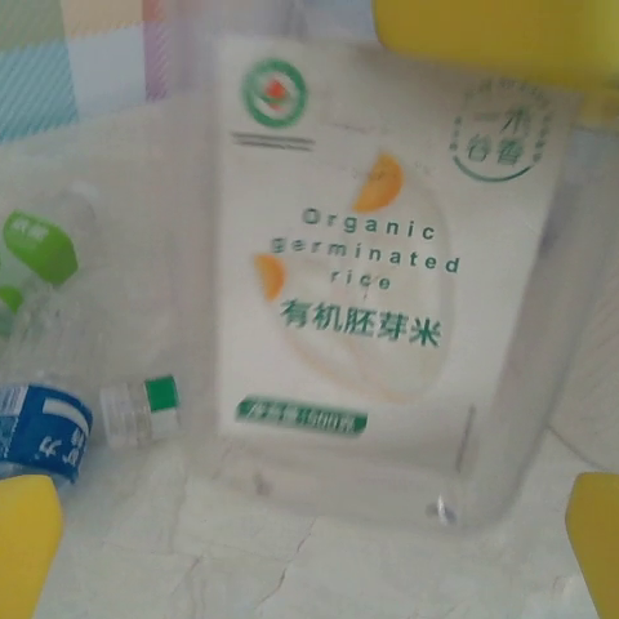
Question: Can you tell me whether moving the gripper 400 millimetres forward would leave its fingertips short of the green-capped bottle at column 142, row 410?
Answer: No

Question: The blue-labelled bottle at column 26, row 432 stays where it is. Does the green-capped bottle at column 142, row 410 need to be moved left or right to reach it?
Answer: Left

